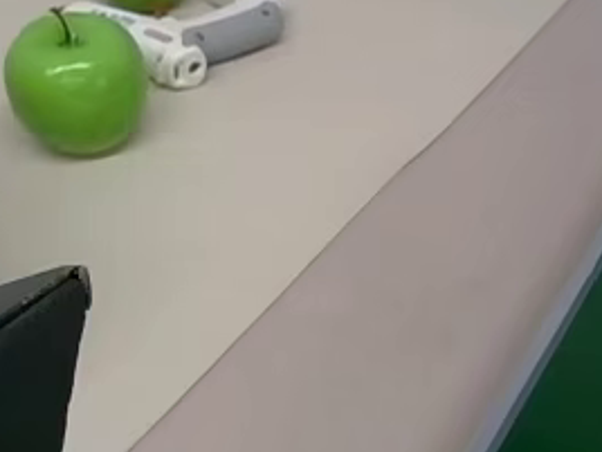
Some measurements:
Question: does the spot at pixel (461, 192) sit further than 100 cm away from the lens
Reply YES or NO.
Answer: NO.

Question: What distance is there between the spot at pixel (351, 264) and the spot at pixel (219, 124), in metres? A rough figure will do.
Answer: Approx. 0.14 m.

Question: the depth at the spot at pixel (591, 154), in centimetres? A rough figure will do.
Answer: Approx. 51 cm.

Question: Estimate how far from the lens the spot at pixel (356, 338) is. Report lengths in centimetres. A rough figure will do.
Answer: Approx. 39 cm.

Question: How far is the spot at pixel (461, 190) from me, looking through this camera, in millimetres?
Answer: Approx. 476 mm.

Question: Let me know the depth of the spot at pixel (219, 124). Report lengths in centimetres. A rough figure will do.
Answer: Approx. 51 cm.

